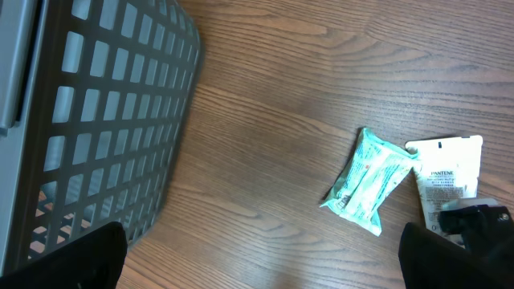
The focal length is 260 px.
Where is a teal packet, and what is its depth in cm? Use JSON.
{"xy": [377, 168], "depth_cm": 34.1}
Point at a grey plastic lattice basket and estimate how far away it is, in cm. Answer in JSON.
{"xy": [115, 50], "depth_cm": 20.6}
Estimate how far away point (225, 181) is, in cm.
41.1
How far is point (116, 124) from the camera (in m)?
0.241
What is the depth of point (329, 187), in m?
0.373
